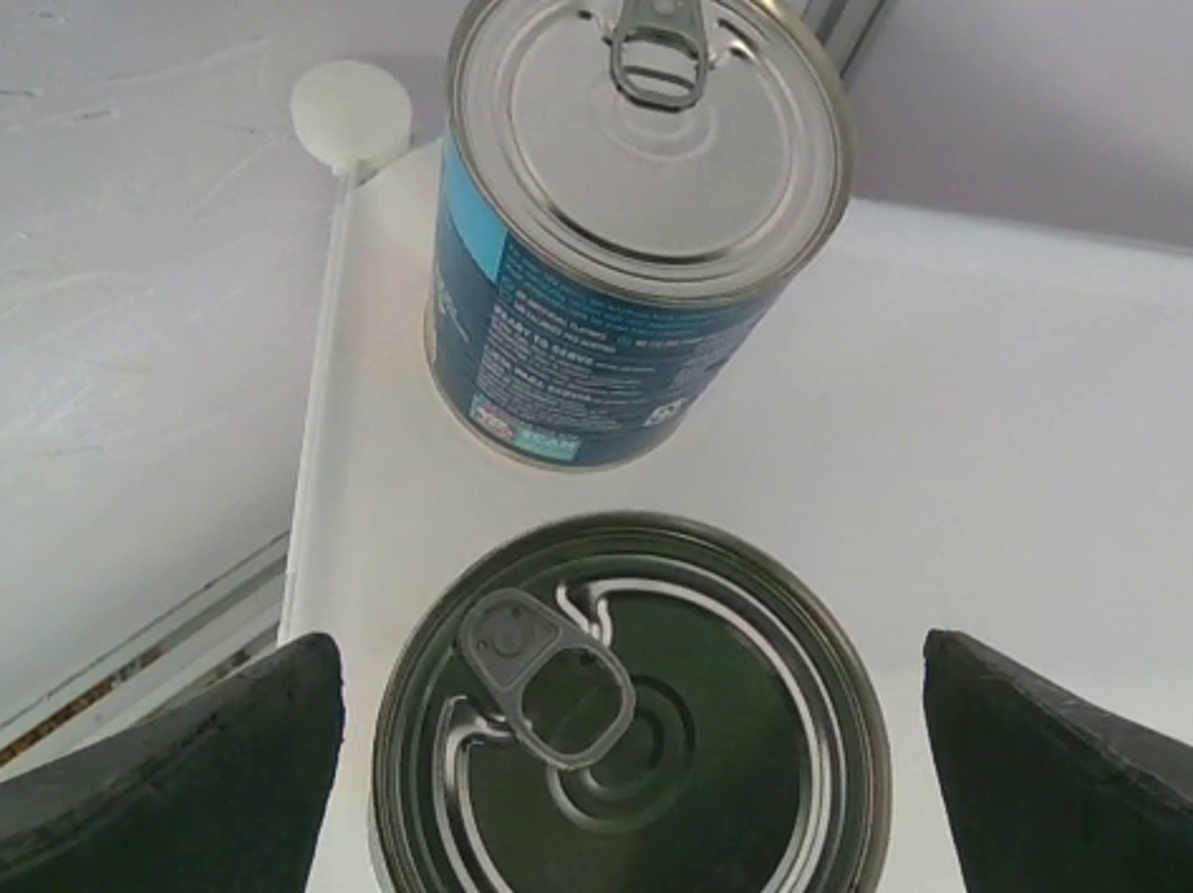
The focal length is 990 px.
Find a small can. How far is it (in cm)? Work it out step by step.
Location: (646, 155)
Opposite edges: (441, 189), (838, 221)
Size in the image = √((838 − 441)² + (221 − 189)²) = 398 px
Actual size ≈ 8.1 cm
Distance = focal length × actual size / size in the image = 990 × 8.1 / 398 = 20.1 cm
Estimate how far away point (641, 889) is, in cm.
15.3
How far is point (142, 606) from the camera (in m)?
0.561
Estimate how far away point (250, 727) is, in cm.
11.5
